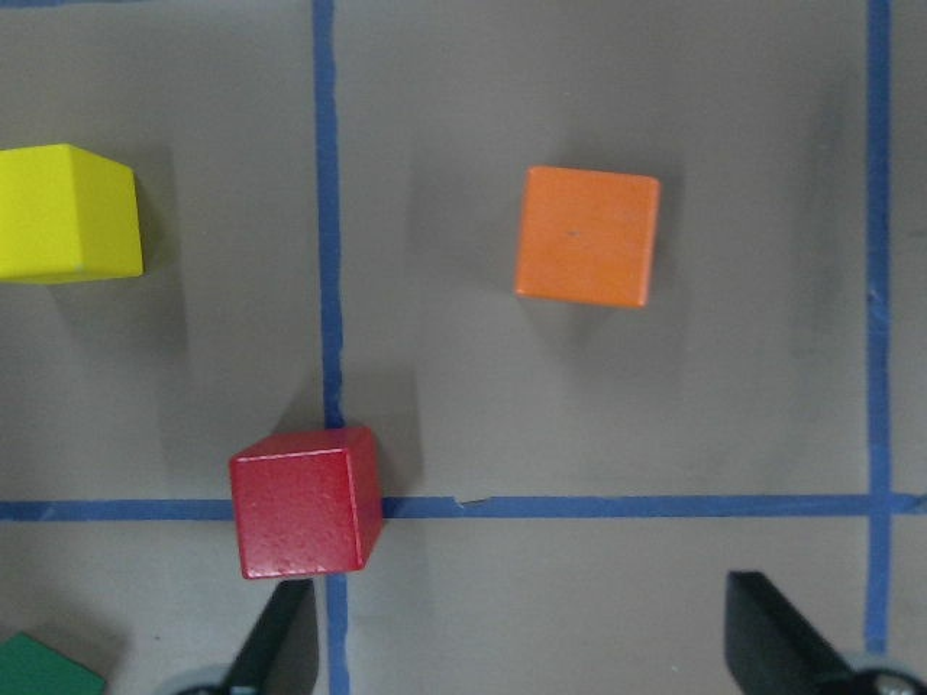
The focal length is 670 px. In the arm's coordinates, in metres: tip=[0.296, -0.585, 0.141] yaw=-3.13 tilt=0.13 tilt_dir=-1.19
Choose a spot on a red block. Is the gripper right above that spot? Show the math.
Red block: at (307, 498)
Spot straight below the gripper: (509, 477)
Offset right in the image ≈ -0.079 m
Offset up in the image ≈ 0.001 m
Image right, in the arm's axes = (cos(yaw), sin(yaw)) = (cos(-3.13), sin(-3.13)) = (-1.000, -0.012)
Image up, in the arm's axes = (-sin(yaw), cos(yaw)) = (0.012, -1.000)
Move = offset right · image right + offset up · image up = -0.079 · (-1.000, -0.012) + 0.001 · (0.012, -1.000) = (0.079, 0.000) m
Target = tip + move = (0.296, -0.585) + (0.079, 0.000) = (0.375, -0.585) m
Length of the move = √(0.079² + 0.000²) = 0.079 m
Lined up (within 0.02 m)? 0.079 ≥ 0.02, so no
